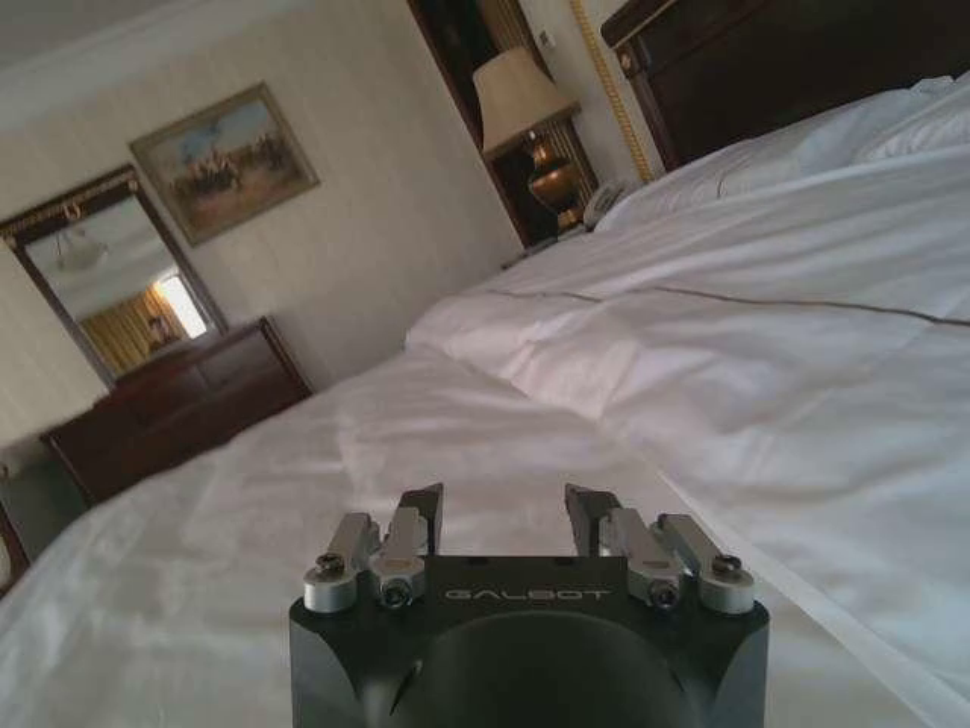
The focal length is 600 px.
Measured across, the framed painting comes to 0.80 metres.
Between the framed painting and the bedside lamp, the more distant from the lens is the framed painting.
